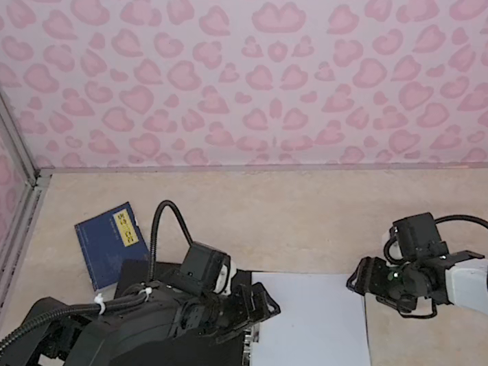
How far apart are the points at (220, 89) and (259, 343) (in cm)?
53.7
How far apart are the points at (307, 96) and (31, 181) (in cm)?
69.8
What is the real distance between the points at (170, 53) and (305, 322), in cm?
59.5
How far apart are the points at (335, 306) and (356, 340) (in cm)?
8.7
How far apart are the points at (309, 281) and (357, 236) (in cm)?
16.5
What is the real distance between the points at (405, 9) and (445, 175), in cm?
42.3
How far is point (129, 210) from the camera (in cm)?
113.1
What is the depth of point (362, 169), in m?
1.245
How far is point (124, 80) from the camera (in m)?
1.082
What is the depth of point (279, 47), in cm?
103.5
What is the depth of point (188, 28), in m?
0.997
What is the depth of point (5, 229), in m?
1.179
